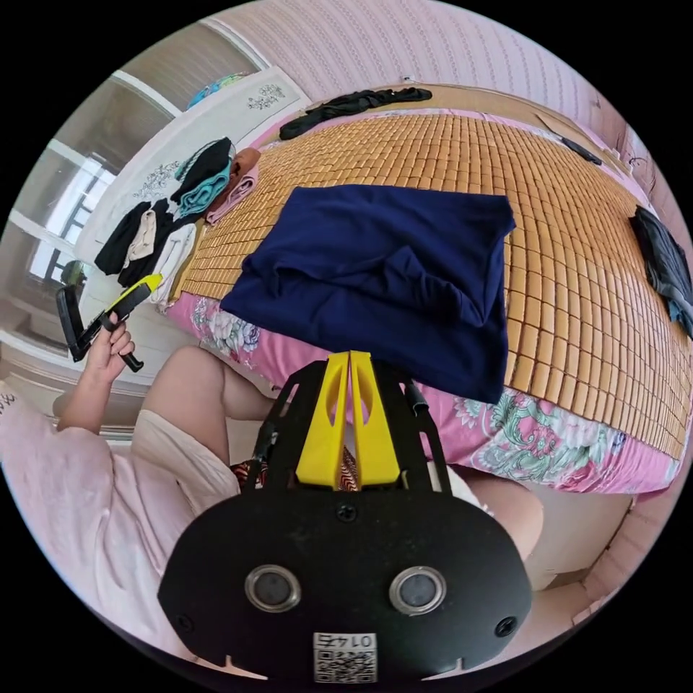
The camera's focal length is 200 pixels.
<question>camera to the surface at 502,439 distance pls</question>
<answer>7.6 in</answer>
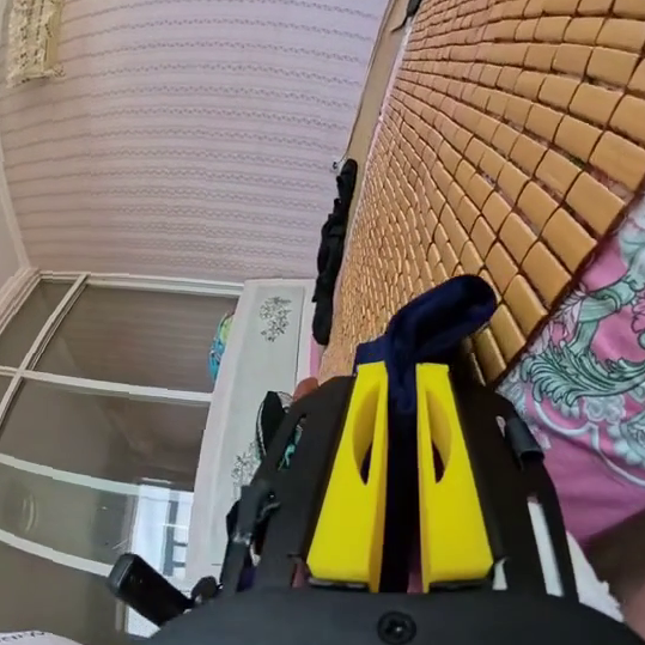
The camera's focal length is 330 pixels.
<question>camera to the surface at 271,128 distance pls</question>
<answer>73.4 in</answer>
